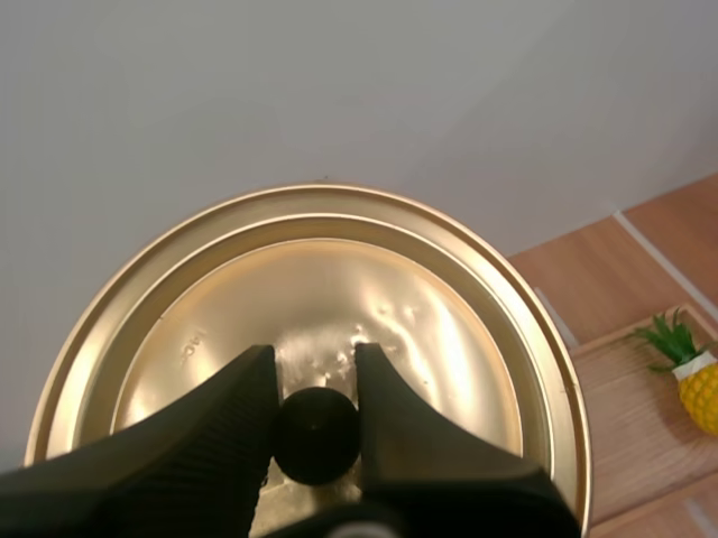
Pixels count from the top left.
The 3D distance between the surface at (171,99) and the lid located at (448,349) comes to 22 cm.
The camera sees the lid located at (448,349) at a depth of 15 cm.
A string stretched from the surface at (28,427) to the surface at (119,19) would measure 48 cm.
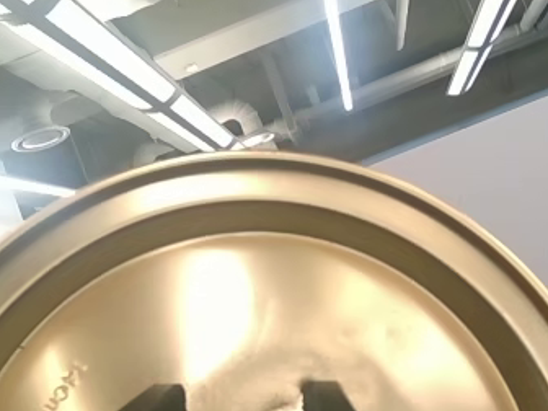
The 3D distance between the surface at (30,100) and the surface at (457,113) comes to 342 cm.
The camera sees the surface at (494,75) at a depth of 536 cm.
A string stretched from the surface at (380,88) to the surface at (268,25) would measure 164 cm.
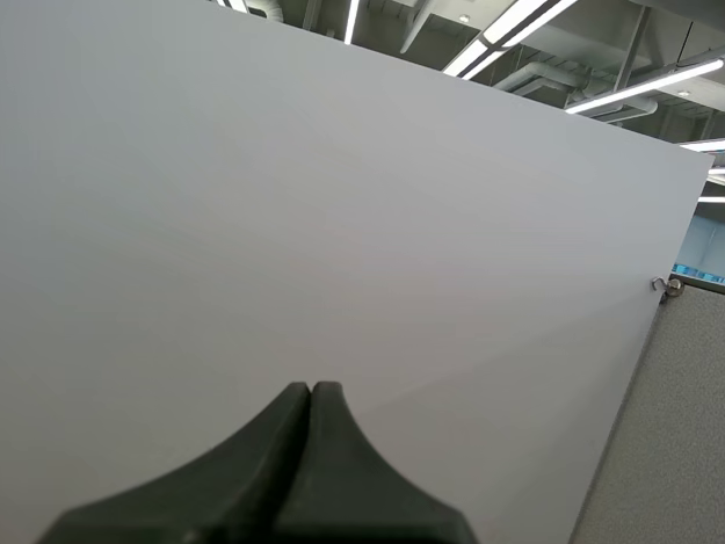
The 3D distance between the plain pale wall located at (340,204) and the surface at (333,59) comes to 14 cm.
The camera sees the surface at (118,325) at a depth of 48 cm.
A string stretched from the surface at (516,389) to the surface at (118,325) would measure 46 cm.
